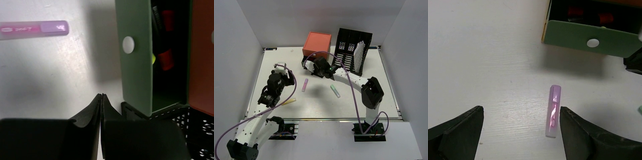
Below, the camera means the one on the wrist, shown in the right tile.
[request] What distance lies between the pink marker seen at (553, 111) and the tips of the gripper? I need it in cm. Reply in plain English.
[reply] 22.5 cm in a straight line.
